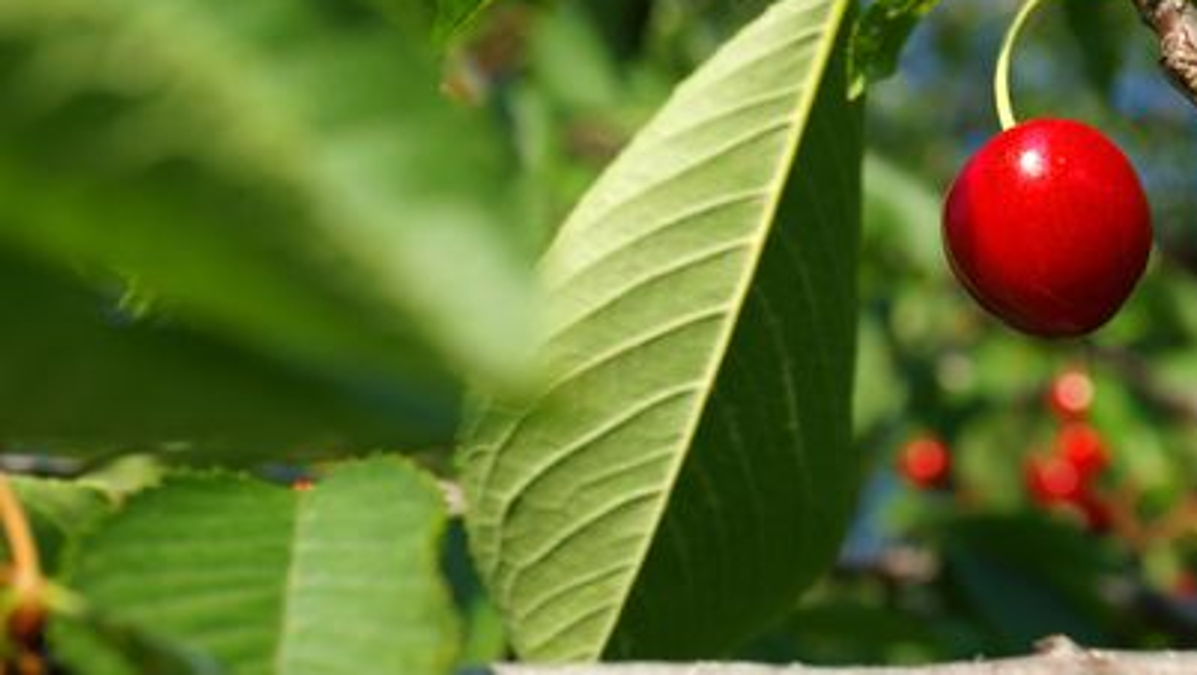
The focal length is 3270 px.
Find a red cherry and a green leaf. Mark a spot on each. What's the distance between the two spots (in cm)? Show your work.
Red cherry: pixel (1049, 228), depth ≈ 28.9 cm
Green leaf: pixel (691, 368), depth ≈ 31.3 cm
Difference in the image plane ≈ 3.5 cm
Depth difference = 31.3 − 28.9 = 2.4 cm
Total distance = √(difference in the image plane² + depth difference²) = √(3.5² + 2.4²) = 4.2 cm
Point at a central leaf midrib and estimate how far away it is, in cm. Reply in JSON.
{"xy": [744, 279], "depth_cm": 31.8}
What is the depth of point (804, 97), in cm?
32.5
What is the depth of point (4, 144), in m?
0.172
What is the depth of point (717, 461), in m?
0.315
